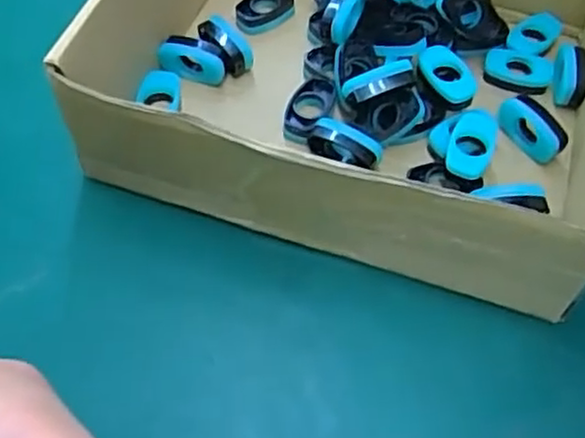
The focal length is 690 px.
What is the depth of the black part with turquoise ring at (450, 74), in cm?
32.1
